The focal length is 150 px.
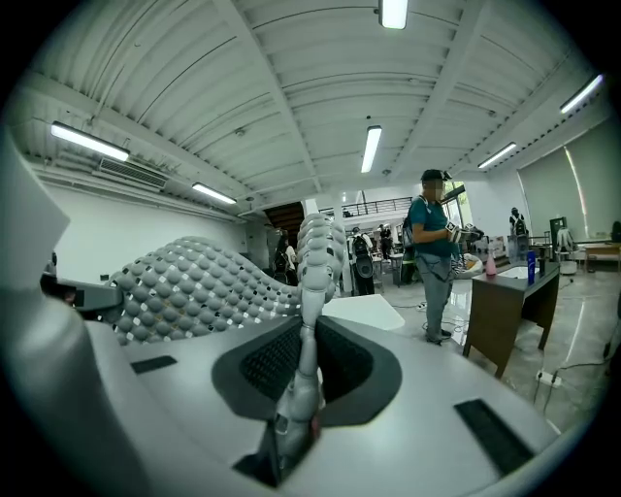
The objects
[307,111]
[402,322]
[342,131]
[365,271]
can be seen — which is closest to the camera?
[402,322]

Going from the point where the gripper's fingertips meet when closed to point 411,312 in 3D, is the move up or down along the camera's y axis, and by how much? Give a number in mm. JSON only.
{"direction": "down", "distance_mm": 1001}

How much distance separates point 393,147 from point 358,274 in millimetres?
2653

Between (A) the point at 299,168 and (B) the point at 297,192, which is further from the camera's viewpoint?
(B) the point at 297,192

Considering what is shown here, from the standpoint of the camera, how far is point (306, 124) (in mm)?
1739

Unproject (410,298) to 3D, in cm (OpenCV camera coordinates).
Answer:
(197.3, 105.1, 247.5)

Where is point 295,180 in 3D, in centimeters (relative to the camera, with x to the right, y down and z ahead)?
(-34.5, -144.2, 305.3)

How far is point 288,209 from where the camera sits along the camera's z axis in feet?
15.637

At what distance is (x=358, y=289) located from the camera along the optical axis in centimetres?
299.9

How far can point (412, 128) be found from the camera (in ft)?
5.750

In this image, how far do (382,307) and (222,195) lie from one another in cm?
337.1

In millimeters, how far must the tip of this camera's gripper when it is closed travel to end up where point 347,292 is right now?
3869

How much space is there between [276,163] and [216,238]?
3022 millimetres

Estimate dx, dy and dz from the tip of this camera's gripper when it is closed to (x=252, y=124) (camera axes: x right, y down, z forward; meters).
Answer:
(-0.784, -1.691, 1.466)

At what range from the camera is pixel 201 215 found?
3.384m

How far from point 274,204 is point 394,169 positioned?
3330 mm

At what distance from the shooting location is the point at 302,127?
178.3cm

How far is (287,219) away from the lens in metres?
5.061

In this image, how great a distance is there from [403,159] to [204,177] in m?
4.063

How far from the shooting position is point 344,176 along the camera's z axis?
3.457 metres

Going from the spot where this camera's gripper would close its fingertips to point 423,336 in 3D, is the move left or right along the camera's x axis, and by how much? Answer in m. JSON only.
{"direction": "right", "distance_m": 1.310}

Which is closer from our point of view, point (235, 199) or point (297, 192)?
point (235, 199)

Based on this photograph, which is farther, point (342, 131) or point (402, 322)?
point (342, 131)

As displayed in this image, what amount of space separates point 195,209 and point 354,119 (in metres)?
3.752

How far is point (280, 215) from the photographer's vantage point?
497.6 centimetres

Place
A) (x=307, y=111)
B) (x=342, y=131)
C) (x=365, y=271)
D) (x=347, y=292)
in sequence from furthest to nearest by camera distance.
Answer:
(x=347, y=292) → (x=365, y=271) → (x=342, y=131) → (x=307, y=111)

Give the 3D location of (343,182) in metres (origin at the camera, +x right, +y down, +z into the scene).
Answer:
(0.900, -1.716, 3.784)
